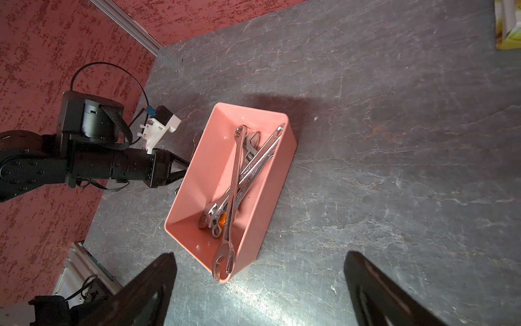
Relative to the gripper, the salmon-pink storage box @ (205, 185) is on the left.
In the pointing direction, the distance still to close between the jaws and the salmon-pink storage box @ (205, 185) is 245 millimetres.
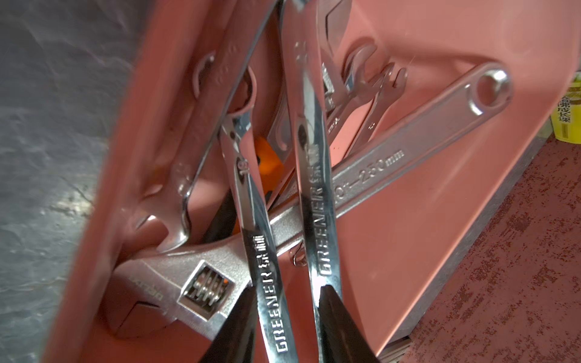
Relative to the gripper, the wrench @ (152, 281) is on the left.
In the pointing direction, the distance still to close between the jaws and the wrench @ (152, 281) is 10 millimetres.
